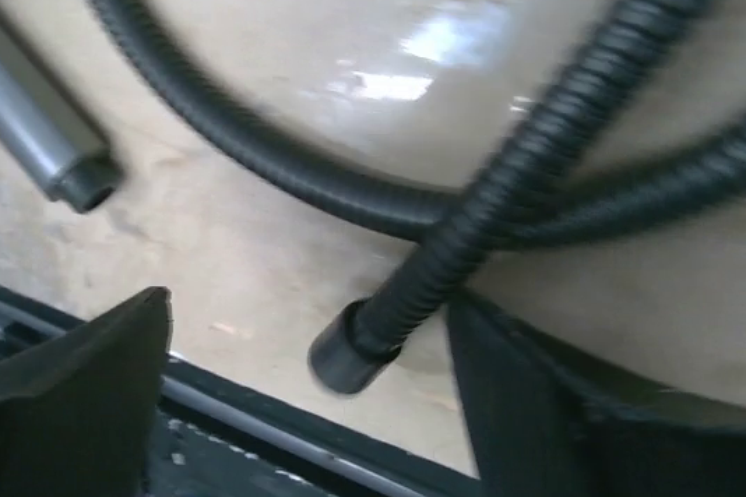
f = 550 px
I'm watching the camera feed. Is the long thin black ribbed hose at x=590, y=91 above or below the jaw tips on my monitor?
Above.
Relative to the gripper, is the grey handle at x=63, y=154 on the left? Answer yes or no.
Yes
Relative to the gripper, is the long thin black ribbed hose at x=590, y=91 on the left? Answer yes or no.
No
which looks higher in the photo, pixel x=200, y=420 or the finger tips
The finger tips.
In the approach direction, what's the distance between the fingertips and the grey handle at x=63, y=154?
6.5 cm.
